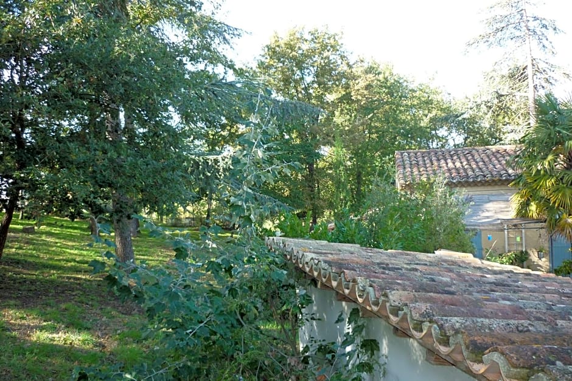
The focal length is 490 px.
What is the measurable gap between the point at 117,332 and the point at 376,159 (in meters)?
19.3

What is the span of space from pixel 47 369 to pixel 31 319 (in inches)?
89.7

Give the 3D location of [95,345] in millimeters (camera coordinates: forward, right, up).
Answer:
(8023, -3094, -2525)

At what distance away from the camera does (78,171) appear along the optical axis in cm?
814

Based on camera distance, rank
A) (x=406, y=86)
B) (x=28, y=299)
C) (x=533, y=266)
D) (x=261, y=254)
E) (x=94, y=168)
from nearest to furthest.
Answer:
(x=261, y=254)
(x=94, y=168)
(x=28, y=299)
(x=533, y=266)
(x=406, y=86)

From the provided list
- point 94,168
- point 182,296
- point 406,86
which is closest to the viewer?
point 182,296

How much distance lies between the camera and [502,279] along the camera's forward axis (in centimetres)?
405

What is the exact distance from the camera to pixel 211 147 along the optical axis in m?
16.1

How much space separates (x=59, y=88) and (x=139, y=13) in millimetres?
3829

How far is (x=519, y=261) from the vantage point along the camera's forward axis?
15.3 meters

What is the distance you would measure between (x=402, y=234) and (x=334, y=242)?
3.69 ft

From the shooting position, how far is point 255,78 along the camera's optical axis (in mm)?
15930

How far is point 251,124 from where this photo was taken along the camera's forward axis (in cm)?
386

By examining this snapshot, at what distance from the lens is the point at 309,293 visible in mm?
6652

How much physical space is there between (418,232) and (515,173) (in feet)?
29.6

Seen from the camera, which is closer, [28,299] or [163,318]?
[163,318]

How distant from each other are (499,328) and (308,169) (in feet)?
76.4

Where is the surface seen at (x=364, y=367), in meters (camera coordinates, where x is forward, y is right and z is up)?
(3.51, 0.56, -1.26)

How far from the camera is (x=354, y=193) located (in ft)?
76.4

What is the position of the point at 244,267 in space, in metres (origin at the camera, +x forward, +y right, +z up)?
(3.85, -0.33, -0.60)

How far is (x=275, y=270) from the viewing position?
408 centimetres

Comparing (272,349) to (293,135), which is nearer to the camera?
(272,349)

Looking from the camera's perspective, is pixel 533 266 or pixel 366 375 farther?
pixel 533 266
